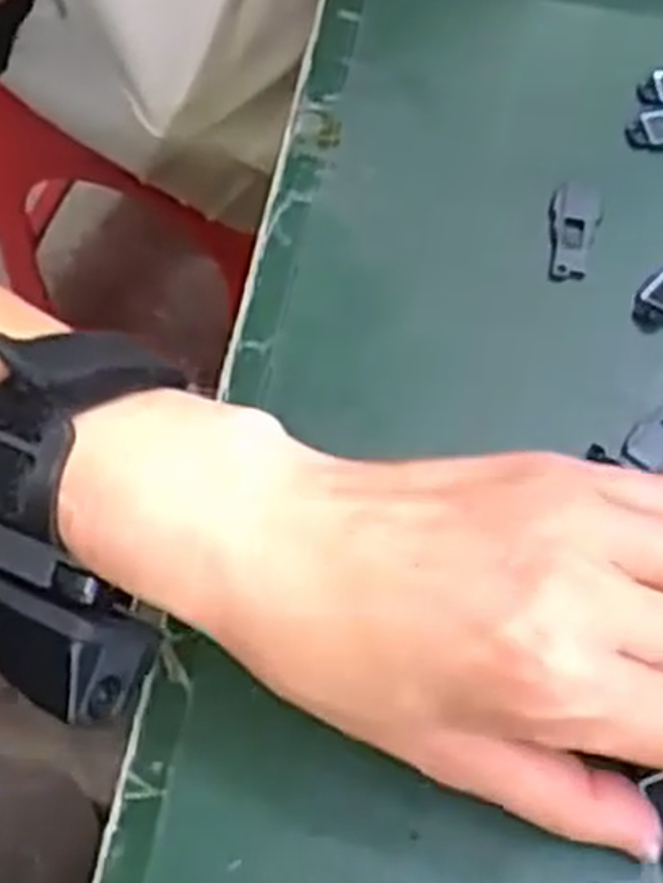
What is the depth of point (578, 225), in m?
0.385
